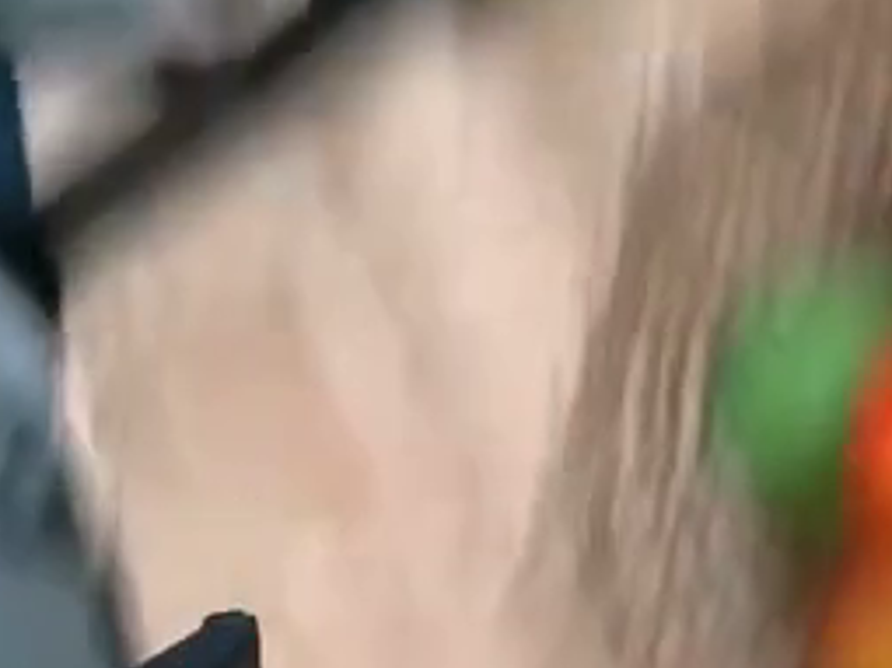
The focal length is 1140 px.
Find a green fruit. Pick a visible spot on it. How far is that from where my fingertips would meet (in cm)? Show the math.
Where the fingertips would meet: at (636, 658), depth ~ 10.9 cm
Green fruit: at (820, 323), depth ~ 38.8 cm
Ahead = object depth - fingertip depth = 38.8 - 10.9 = 27.9 cm
Right of the fingertips ~ 9.0 cm
Down from the fingertips ~ -6.6 cm
Distance = sqrt(ahead**2 + right**2 + down**2) = sqrt(27.9**2 + 9.0**2 + (-6.6)**2) = 30.0 cm
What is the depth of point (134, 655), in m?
0.583
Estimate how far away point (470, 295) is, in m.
0.572
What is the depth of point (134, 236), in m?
0.703
